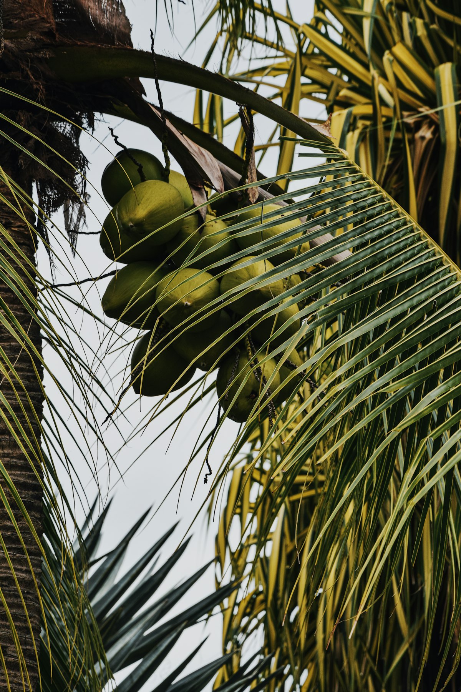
The direct distance between the green coconut near column 247, row 387 and the bunch of coconut near column 195, row 290 works out to 0.37 metres.
Going straight from pixel column 375, row 244 to pixel column 141, row 226 covers 0.65 metres.
The camera sees the green coconut near column 247, row 387 at a depth of 3.08 metres.
From the viewpoint of this photo, the bunch of coconut near column 195, row 290 is 2.85 metres away.
Relative to the camera, pixel column 141, row 226 sits at a depth of 3.03 metres.
From the lens, pixel column 181, row 315 is about 3.00 metres away.
The distance from pixel column 181, row 315 to pixel column 85, row 84 is 0.75 metres.
